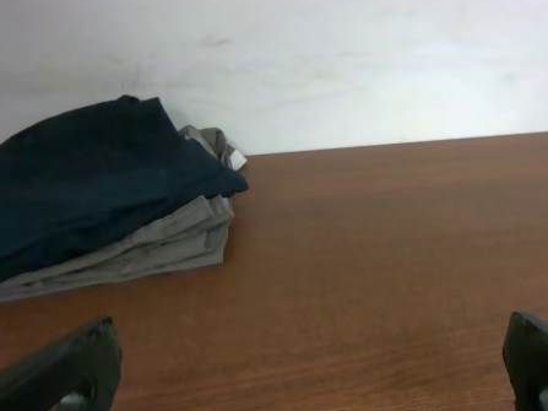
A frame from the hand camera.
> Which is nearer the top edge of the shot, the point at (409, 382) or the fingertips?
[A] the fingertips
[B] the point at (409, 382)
[A]
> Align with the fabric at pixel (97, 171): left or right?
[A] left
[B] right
[A]
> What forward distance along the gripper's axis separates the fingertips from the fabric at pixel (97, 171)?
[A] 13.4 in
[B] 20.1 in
[A]
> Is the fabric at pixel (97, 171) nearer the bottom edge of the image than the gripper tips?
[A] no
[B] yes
[A]
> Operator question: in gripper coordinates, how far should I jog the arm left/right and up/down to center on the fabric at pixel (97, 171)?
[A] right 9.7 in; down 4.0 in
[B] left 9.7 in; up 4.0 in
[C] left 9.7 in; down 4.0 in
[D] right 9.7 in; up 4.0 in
[C]
